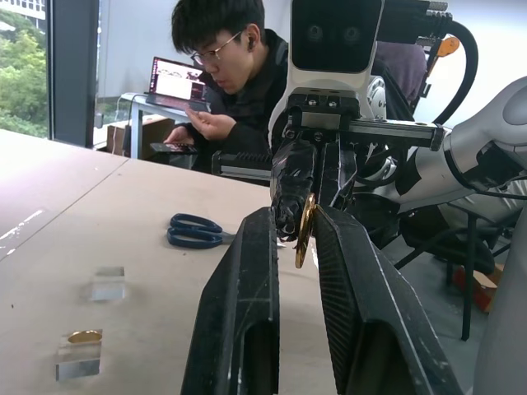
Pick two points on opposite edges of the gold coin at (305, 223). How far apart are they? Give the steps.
Actual size ≈ 2.5 cm
Endpoints: (298, 268), (311, 194)
Apparent size = √((311 - 298)² + (268 - 194)²) = 75 px
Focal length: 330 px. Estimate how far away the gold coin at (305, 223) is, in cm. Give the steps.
Distance = focal length · actual size / apparent size = 330 · 2.5 / 75 = 11.0 cm
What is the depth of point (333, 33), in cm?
15.2
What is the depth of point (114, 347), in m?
0.267
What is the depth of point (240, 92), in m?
0.881
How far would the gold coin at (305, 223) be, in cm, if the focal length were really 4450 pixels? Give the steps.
Distance = focal length · actual size / apparent size = 4450 · 2.5 / 75 = 148.3 cm
